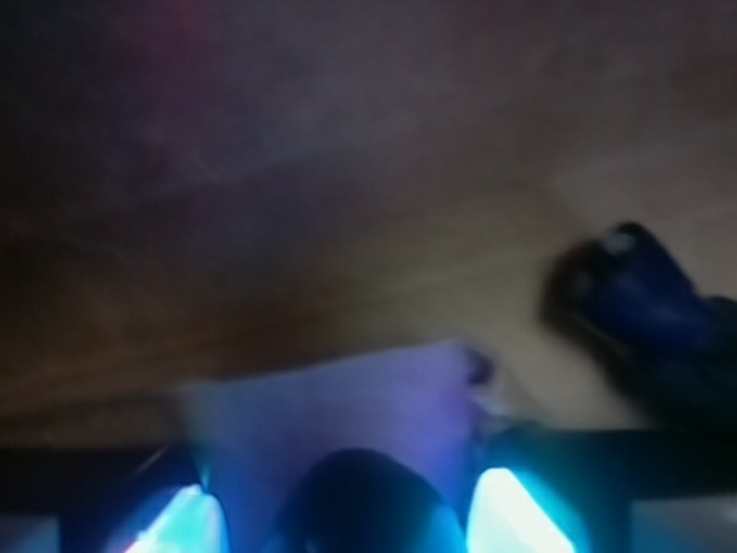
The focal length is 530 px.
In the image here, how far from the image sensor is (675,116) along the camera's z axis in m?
0.074

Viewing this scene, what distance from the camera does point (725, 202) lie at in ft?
0.244

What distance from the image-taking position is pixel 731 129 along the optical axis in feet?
0.242

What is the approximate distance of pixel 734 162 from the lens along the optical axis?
7.4 cm

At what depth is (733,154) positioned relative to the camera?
2.92 inches

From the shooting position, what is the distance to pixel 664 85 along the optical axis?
7.3 centimetres
